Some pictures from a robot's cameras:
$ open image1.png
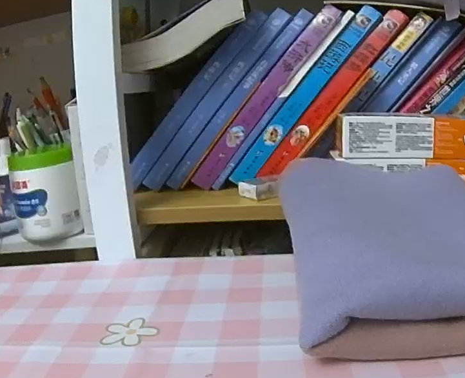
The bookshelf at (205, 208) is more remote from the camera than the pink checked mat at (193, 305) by 112 millimeters.
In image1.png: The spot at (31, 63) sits 705 millimeters from the camera.
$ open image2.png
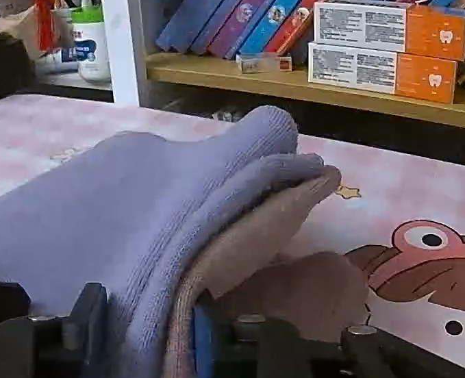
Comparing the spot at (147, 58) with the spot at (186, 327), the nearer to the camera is the spot at (186, 327).
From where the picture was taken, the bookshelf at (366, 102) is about 454 millimeters away.
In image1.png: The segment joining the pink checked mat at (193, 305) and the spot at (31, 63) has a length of 551 millimeters.
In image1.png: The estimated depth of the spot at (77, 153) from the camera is 496 millimeters.
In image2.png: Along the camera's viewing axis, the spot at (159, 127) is 496 millimeters out.
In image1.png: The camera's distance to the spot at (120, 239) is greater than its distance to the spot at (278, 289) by 89 millimeters.
